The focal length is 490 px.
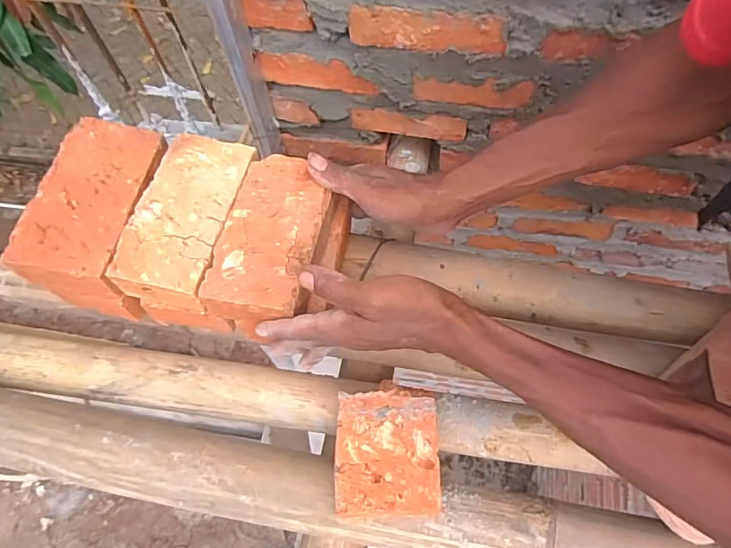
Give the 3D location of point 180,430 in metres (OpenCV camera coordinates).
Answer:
(-0.158, 0.135, 0.424)

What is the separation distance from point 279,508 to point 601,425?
0.838 feet

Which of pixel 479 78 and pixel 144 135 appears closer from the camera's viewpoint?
pixel 144 135

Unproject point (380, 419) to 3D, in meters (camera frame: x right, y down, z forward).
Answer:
(0.012, 0.115, 0.379)

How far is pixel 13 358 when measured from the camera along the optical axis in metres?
0.46

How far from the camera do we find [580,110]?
36.9 centimetres

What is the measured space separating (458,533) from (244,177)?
1.152 feet

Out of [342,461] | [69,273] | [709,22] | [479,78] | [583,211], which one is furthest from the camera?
[583,211]

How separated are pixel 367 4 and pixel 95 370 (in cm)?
42.6

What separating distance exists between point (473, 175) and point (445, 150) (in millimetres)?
241

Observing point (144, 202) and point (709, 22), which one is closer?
point (709, 22)

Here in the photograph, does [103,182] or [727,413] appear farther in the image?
[103,182]

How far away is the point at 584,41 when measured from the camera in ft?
1.53

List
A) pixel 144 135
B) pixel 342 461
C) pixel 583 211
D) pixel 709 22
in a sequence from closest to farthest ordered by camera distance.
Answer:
pixel 709 22 < pixel 342 461 < pixel 144 135 < pixel 583 211

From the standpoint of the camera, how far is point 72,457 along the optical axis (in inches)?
15.79

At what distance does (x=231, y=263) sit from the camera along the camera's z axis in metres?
0.40

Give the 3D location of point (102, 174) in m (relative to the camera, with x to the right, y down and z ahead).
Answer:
(-0.230, -0.087, 0.449)

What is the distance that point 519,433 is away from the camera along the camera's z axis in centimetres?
41.9

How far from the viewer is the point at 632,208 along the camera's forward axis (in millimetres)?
668

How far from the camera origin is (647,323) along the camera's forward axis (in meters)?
0.47

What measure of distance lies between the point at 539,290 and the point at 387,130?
0.28 m

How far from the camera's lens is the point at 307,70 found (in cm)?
56.8

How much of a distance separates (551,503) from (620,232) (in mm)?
473
